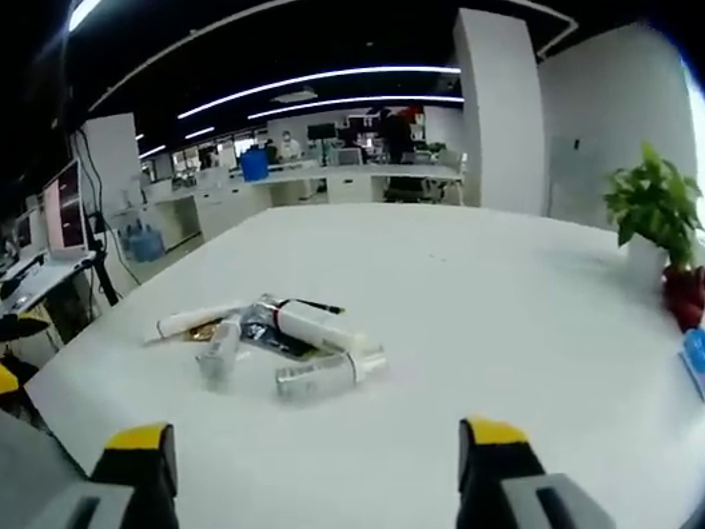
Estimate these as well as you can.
### With the camera as the reference point, is the white bottle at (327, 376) farther or closer than the white tube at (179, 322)?
A: closer
B: farther
A

### To bring the white tube to the white bottle, should the robot move it toward the left or the right side of the image?
A: right
B: left
A

